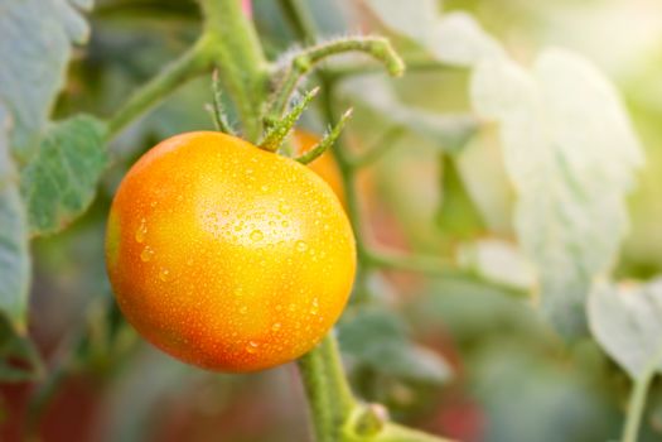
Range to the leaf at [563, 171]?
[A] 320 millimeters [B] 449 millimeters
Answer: [B] 449 millimeters
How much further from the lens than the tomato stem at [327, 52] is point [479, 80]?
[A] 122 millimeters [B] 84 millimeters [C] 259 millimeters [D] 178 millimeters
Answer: [B] 84 millimeters
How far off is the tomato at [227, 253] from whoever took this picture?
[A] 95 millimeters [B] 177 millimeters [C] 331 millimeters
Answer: [C] 331 millimeters
